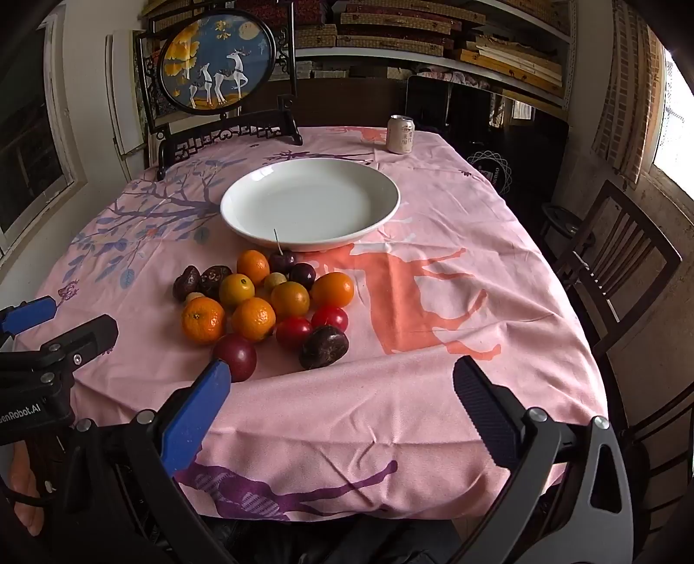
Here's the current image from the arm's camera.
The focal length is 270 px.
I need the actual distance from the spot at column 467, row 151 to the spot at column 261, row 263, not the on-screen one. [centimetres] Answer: approximately 132.1 centimetres
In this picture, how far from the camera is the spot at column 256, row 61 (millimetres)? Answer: approximately 473 millimetres
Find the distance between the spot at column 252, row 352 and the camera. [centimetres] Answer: approximately 19.8 centimetres
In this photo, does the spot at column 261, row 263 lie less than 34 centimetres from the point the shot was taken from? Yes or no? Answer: yes
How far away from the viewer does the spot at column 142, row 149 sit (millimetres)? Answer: approximately 1140 millimetres
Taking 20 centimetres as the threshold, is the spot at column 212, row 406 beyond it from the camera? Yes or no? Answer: no
